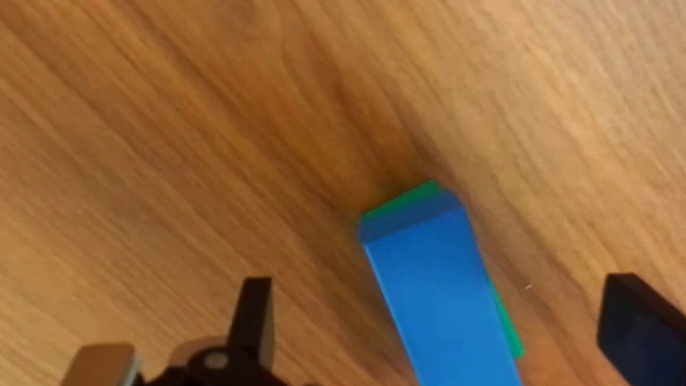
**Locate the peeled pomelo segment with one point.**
no peeled pomelo segment in this image

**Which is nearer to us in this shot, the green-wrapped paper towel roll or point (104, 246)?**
not in view

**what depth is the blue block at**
17.0 cm

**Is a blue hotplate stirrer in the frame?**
no

